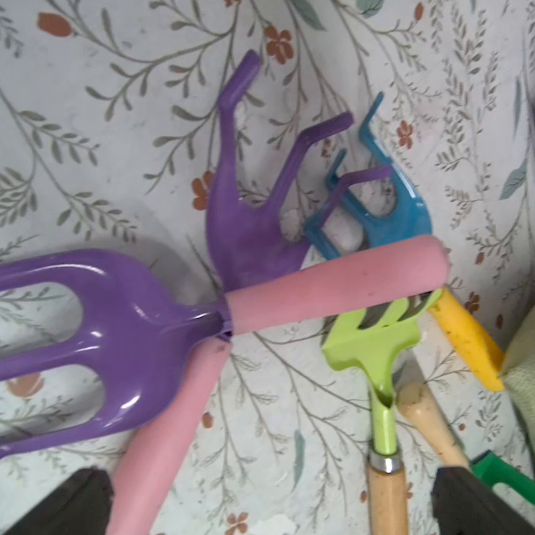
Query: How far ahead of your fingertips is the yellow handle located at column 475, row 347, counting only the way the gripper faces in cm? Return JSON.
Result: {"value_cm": 12.9}
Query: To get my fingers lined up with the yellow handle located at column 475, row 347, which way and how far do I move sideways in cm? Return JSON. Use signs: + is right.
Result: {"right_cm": 12.8}
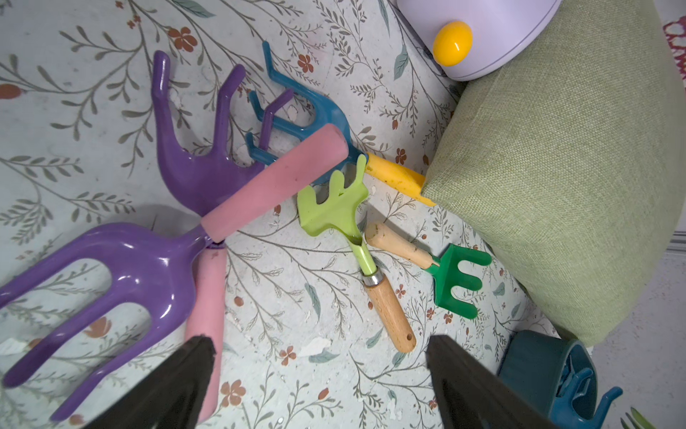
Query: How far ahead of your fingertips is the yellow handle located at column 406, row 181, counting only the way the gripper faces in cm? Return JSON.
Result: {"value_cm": 15.2}
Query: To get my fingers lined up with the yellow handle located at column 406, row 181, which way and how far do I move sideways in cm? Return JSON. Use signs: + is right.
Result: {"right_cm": 7.6}
